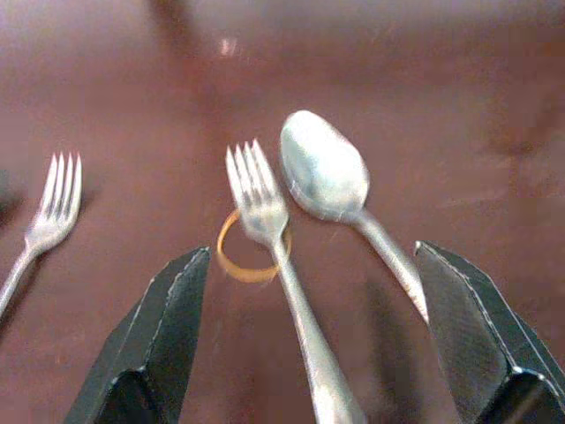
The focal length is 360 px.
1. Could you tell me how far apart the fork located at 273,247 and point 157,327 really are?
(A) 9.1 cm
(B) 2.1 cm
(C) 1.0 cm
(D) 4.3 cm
A
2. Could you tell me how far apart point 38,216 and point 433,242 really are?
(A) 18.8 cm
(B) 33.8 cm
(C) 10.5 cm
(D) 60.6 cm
A
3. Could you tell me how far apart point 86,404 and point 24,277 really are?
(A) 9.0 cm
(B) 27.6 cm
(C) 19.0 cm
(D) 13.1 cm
D
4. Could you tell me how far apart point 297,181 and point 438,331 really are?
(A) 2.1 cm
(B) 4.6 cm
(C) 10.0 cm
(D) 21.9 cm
C
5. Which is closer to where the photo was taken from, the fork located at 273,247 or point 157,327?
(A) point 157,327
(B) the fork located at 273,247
A
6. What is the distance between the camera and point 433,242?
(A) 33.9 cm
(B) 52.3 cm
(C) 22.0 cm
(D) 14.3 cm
D
